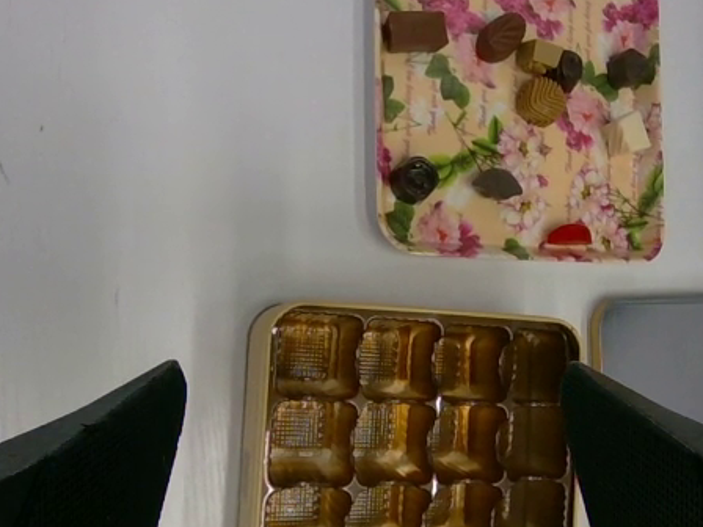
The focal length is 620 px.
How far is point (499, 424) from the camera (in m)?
0.342
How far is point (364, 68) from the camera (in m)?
0.368
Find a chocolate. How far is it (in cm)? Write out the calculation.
Position in the image: (410, 32)
Edges: (383, 32), (446, 32)
Span in the image = 446 - 383 = 63 px
Actual span: about 3.8 cm
Depth = focal length * actual span / span in the image = 620 * 3.8 / 63 = 37.4 cm
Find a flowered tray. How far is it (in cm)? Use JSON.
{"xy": [444, 104], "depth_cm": 38.4}
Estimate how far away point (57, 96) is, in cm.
30.9
